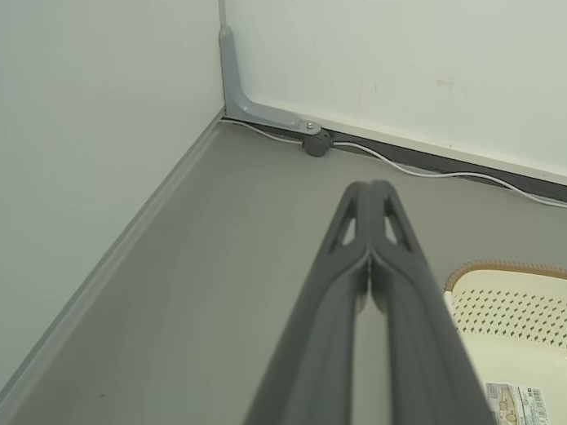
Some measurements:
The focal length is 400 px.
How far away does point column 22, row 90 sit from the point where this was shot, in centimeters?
Roughly 34.5 centimetres.
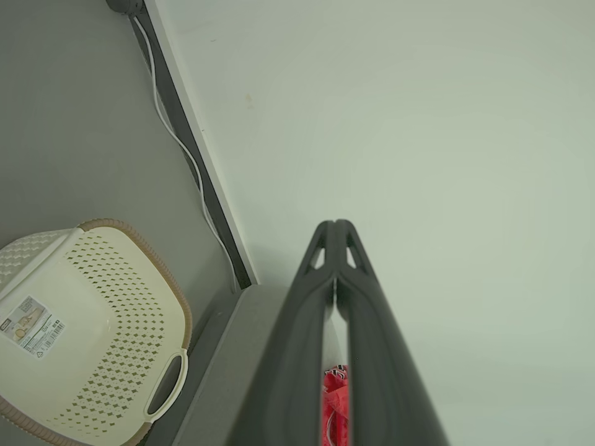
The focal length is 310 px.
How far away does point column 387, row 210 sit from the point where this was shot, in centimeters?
Roughly 66.0 centimetres.
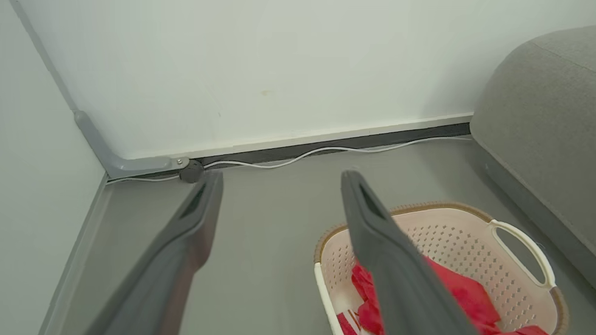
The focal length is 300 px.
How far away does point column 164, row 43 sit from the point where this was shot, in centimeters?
Roughly 51.0 centimetres.
